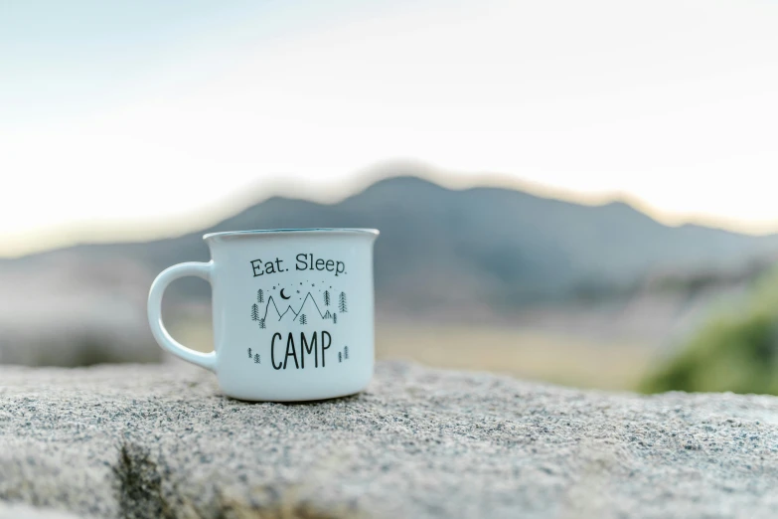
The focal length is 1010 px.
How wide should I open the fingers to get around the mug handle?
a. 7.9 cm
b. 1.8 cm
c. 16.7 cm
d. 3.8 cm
d
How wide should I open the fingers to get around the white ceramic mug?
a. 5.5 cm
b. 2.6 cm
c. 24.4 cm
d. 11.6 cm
d
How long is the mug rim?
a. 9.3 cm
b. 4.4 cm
a
